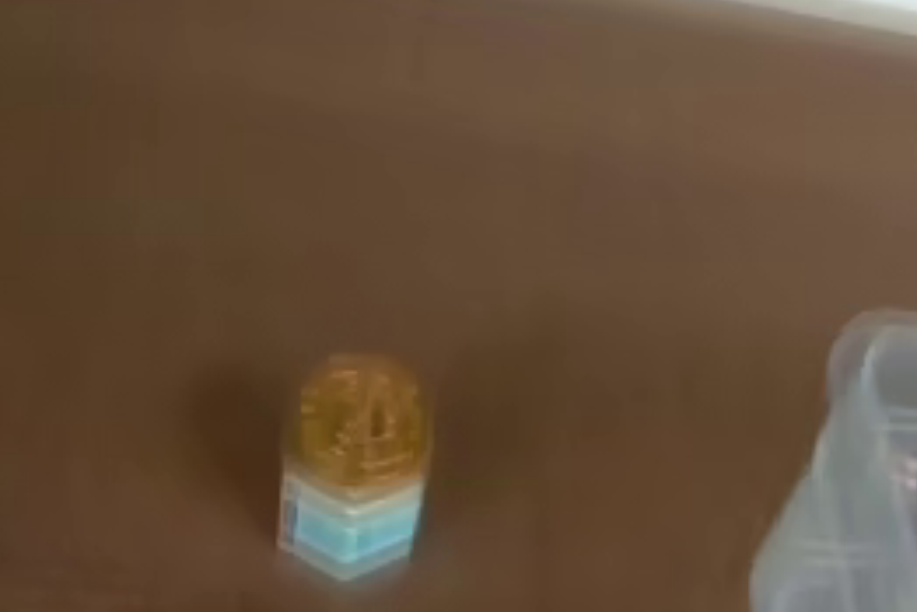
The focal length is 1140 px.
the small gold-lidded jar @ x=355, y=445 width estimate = 4 centimeters
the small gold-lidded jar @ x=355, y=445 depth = 30 centimeters
